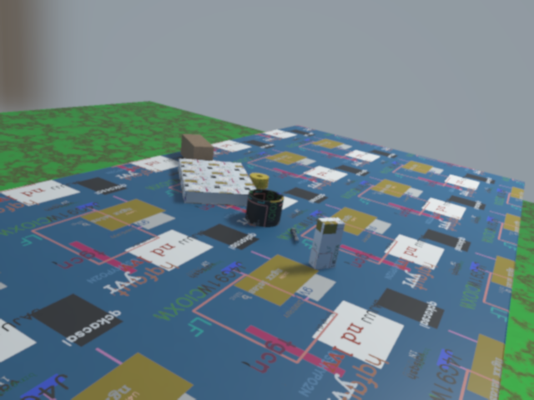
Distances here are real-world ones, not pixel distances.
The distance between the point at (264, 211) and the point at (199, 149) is 30.8 centimeters.
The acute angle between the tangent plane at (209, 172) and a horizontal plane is 0°.
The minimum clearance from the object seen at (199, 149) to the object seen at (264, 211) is 25.0 centimeters.
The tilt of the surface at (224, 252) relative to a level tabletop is 0°.
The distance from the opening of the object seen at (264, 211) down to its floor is 3.7 centimeters.
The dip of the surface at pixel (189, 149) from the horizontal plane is 89°.
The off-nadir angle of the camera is 70°.
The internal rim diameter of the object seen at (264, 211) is 5.3 centimeters.
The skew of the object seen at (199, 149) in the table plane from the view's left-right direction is 66°.
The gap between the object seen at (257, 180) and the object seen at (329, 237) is 29.6 centimeters.
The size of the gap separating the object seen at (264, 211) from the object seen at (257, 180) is 12.6 centimeters.
